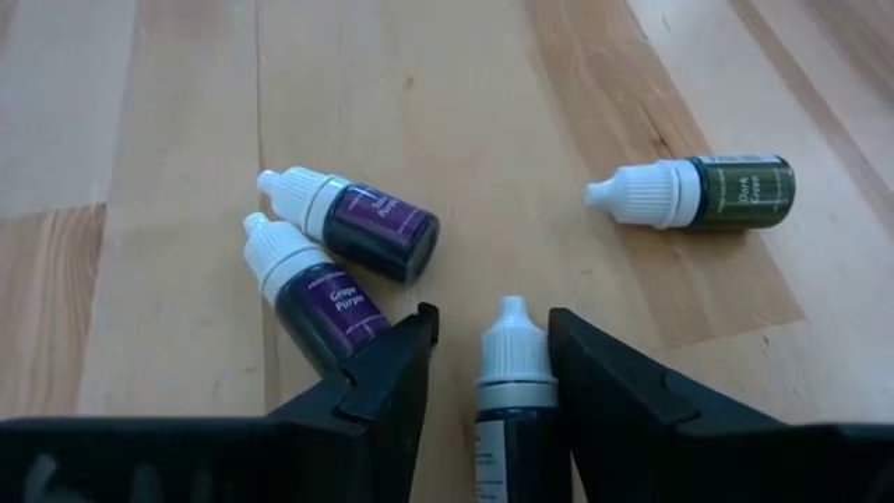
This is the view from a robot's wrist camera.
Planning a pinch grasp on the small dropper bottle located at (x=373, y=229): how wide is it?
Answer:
19 millimetres
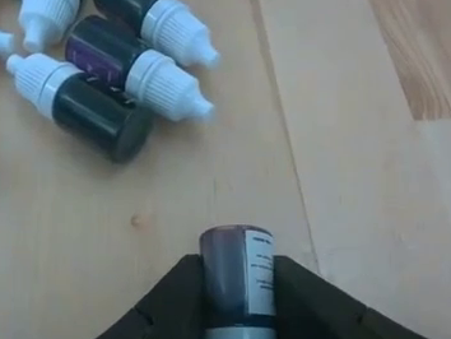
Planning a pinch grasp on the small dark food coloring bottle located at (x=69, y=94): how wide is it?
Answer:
16 millimetres
